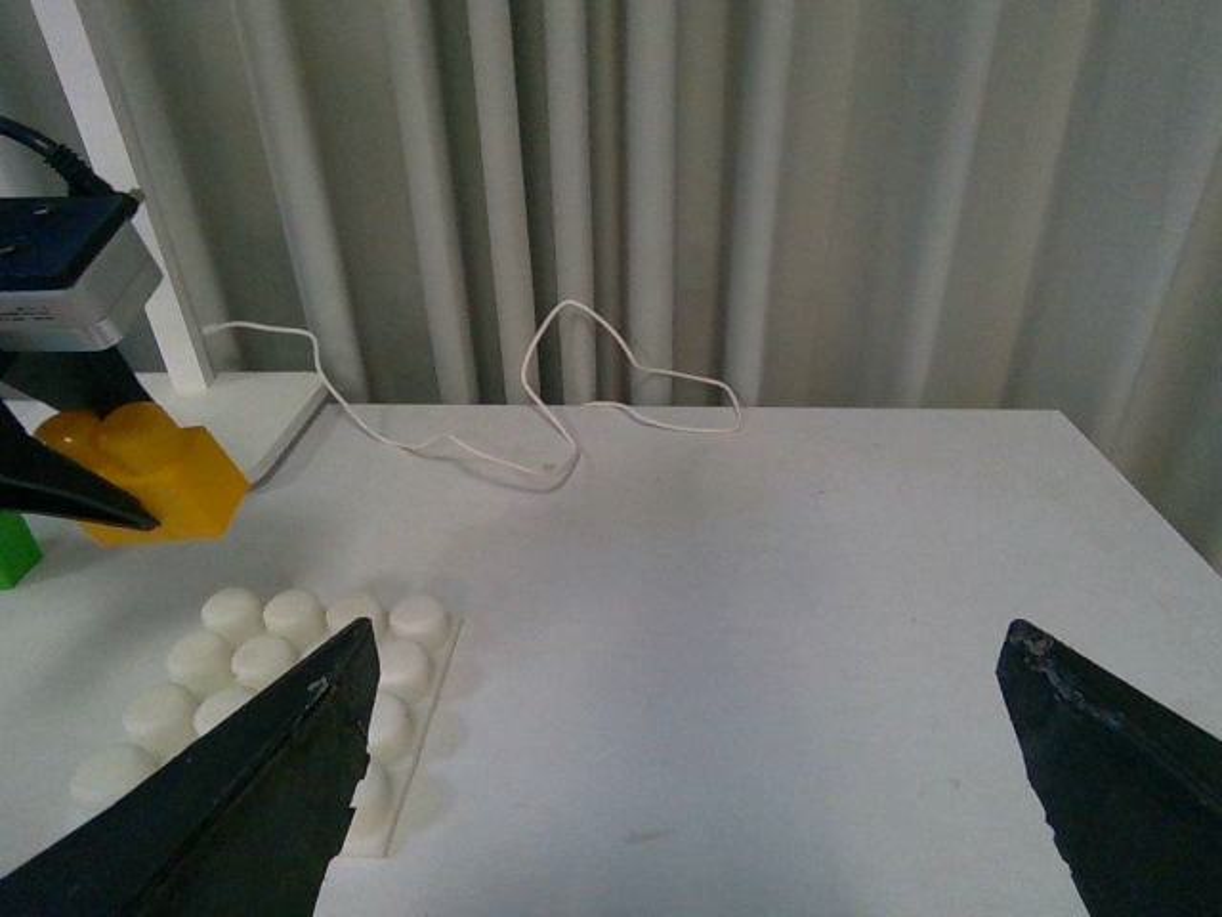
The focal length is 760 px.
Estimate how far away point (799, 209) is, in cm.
56.1
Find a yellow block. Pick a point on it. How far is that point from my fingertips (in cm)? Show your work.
Where the fingertips would meet: at (671, 638), depth ≈ 10.0 cm
Yellow block: at (176, 469), depth ≈ 27.0 cm
Forward = object depth - fingertip depth = 27.0 - 10.0 = 17.0 cm
Right of the fingertips ≈ -16.3 cm
Down from the fingertips ≈ -2.2 cm
Straight-line distance = √(forward² + right² + down²) = √(17.0² + (-16.3)² + (-2.2)²) = 23.7 cm
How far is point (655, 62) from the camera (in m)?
0.49
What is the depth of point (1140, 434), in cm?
61.2
